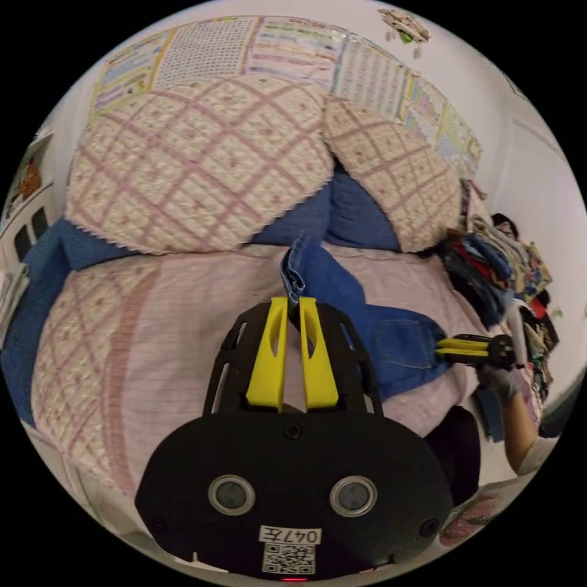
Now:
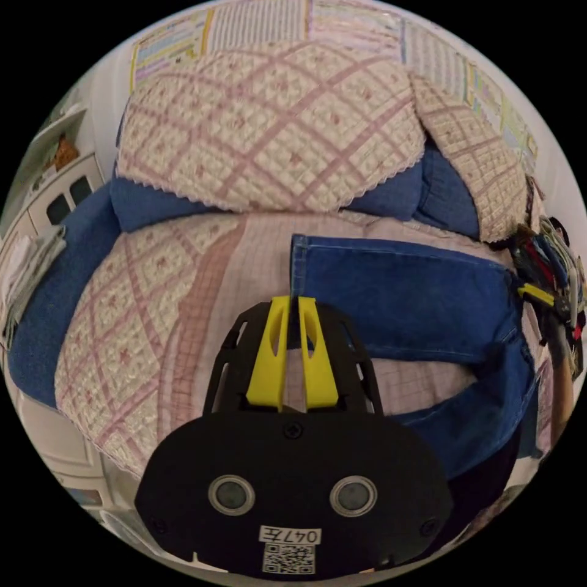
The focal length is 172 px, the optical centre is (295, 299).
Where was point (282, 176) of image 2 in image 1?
[188, 222]
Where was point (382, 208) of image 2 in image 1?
[286, 239]
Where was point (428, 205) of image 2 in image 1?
[337, 227]
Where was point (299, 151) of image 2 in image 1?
[200, 198]
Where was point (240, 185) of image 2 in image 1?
[155, 232]
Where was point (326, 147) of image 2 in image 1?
[223, 191]
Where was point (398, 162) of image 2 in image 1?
[297, 194]
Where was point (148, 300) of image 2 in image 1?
[91, 335]
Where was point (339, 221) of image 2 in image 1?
[241, 257]
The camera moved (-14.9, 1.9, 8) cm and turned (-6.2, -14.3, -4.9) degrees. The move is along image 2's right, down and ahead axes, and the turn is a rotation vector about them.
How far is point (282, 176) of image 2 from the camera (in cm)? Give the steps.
Match in image 1: (188, 222)
Lens distortion: too large to triangulate
Depth by eye ~ 37.4 cm
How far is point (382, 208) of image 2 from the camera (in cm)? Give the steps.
Match in image 1: (286, 239)
Lens distortion: too large to triangulate
Depth by eye ~ 46.3 cm
